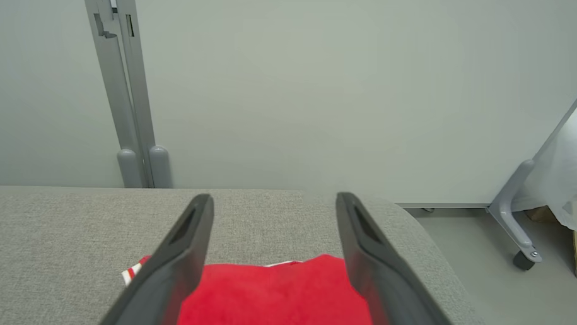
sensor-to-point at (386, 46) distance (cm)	55.0
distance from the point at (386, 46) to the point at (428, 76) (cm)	10.3
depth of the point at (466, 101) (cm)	62.6
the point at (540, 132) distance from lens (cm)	69.7
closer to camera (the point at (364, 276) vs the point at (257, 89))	point at (364, 276)
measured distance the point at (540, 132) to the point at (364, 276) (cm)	81.1
